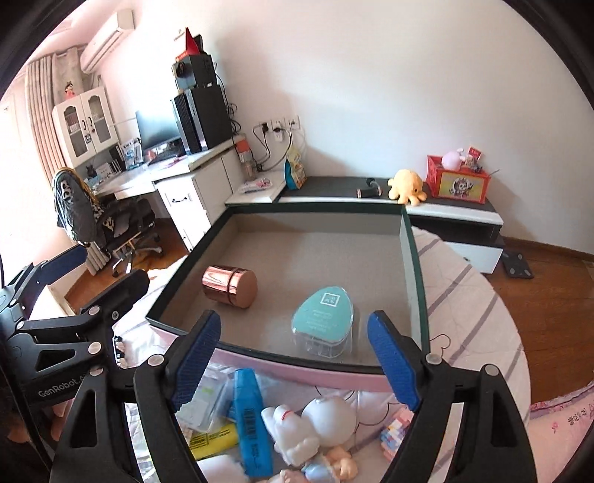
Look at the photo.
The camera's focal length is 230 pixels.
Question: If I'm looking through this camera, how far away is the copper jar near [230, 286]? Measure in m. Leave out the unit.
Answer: 0.243

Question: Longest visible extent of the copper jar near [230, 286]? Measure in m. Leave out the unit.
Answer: 0.068

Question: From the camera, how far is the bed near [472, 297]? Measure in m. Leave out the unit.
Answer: 0.213

